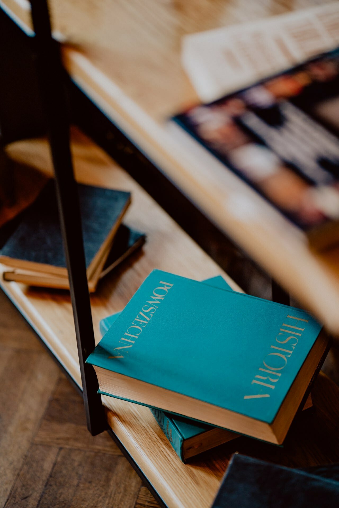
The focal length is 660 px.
distance camera to the turquoise book at x=211, y=355 (mm): 681
the turquoise book at x=211, y=355 real-world length (mm): 220
